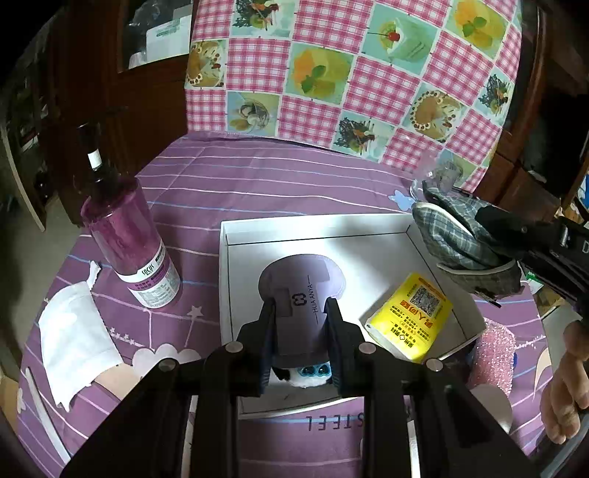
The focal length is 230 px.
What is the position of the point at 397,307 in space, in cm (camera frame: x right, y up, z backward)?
(10.0, -6.3, -21.0)

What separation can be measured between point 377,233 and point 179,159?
42.0cm

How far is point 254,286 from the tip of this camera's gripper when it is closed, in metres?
0.114

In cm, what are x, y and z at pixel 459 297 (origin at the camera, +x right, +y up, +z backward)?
(19.6, -6.3, -22.1)

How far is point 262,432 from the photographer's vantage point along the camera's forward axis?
138 millimetres

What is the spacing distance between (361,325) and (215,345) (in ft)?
0.479

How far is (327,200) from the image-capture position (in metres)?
0.354

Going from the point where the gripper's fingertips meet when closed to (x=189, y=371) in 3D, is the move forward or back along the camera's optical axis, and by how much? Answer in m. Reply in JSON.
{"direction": "back", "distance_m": 0.066}

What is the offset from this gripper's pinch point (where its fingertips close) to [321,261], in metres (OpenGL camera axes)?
(0.013, 0.026, -0.003)

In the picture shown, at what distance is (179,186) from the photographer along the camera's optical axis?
1.123 feet

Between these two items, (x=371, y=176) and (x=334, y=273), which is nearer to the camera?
(x=334, y=273)

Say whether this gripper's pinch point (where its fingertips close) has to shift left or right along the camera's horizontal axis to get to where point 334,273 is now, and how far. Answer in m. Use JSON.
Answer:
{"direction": "right", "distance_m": 0.020}

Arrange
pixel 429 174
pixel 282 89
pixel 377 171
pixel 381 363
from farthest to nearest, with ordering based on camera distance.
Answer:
1. pixel 377 171
2. pixel 282 89
3. pixel 429 174
4. pixel 381 363

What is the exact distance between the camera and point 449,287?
0.239 meters

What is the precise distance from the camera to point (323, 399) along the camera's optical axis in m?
0.163

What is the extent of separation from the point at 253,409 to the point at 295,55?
52.2 cm

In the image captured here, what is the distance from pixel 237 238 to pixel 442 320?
9.97 inches

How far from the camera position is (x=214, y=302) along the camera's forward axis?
8.51 inches

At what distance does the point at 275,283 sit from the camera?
0.123 meters

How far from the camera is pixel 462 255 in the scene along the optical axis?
118 millimetres

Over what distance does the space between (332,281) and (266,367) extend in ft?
0.207

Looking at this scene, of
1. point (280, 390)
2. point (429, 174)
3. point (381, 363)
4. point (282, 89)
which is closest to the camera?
point (381, 363)

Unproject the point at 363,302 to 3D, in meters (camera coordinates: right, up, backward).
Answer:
(0.069, -0.061, -0.235)

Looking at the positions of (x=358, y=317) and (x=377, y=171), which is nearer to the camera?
(x=358, y=317)

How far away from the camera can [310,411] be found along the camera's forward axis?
6.10 inches

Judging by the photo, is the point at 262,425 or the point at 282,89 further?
the point at 282,89

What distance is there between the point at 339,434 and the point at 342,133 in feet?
1.674
